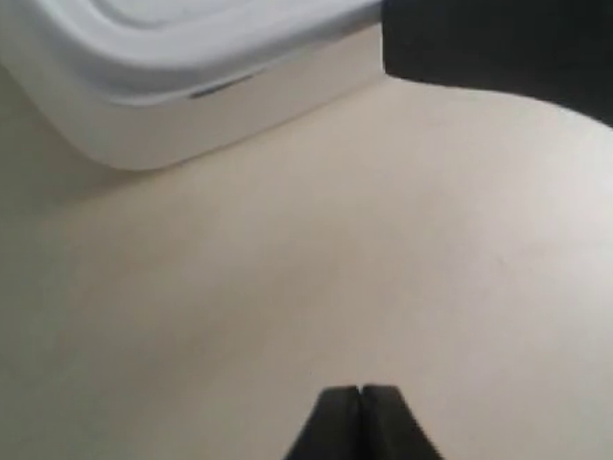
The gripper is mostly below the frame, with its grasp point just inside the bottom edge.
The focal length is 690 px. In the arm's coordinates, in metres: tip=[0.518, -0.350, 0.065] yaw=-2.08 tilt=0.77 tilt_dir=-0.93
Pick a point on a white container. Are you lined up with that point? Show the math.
White container: pixel (145, 48)
Spot straight below the gripper: (247, 457)
Offset right in the picture ≈ -0.044 m
Offset up in the picture ≈ 0.071 m
Picture right, in the arm's axes = (cos(yaw), sin(yaw)) = (cos(-2.08), sin(-2.08)) = (-0.487, -0.873)
Picture up, in the arm's axes = (-sin(yaw), cos(yaw)) = (0.873, -0.487)
Move = offset right * picture right + offset up * picture up = -0.044 * (-0.487, -0.873) + 0.071 * (0.873, -0.487) = (0.083, 0.004) m
Target = tip + move = (0.518, -0.350) + (0.083, 0.004) = (0.601, -0.346) m
Length of the move = sqrt(0.083^2 + 0.004^2) = 0.083 m
Lined up (within 0.02 m)? 0.083 >= 0.02, so no
